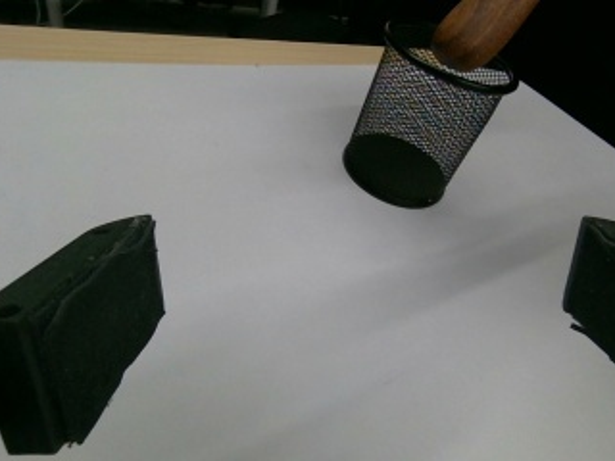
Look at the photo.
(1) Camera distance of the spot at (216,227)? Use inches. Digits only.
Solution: 9.4
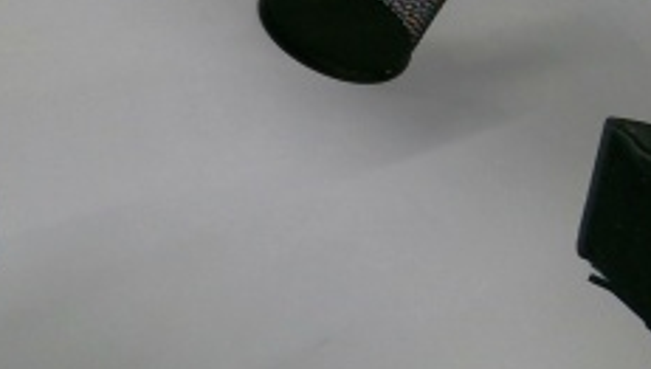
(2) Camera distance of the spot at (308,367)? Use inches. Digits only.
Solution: 7.5
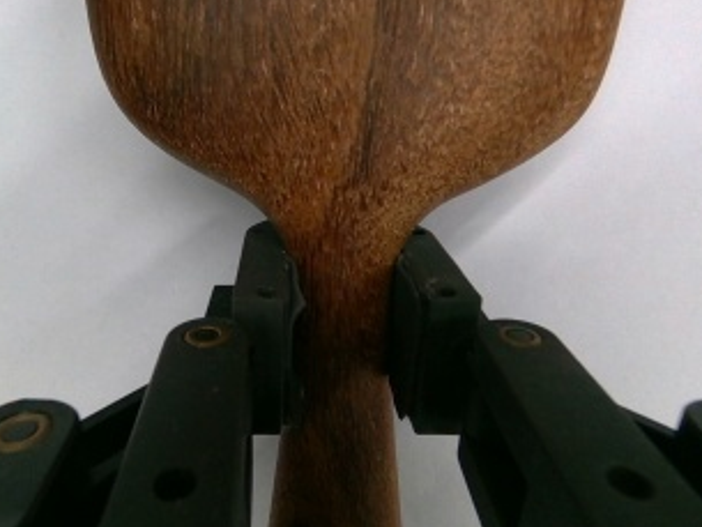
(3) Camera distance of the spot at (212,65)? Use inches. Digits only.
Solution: 2.5
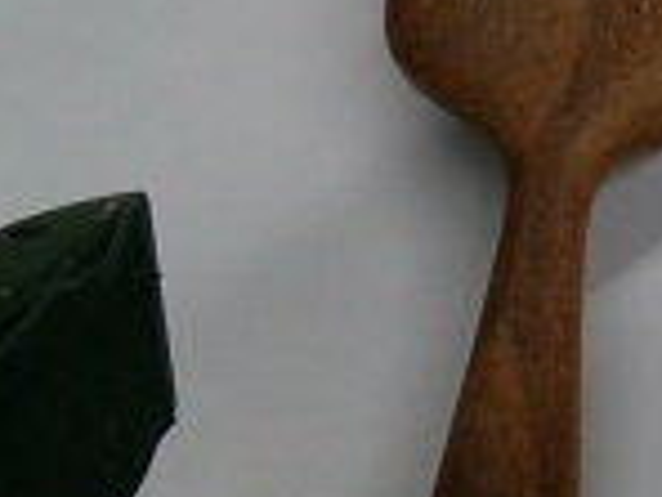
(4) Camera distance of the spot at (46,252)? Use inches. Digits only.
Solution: 3.4
